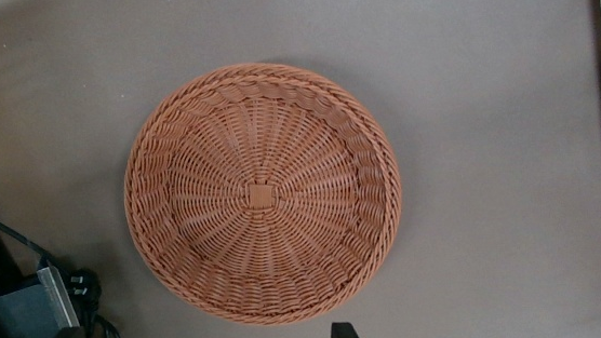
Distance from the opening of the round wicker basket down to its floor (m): 0.046
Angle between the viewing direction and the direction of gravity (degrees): 15
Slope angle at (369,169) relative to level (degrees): 64
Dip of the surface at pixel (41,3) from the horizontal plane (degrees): 0
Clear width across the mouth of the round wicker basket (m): 0.271
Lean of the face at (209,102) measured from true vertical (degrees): 30
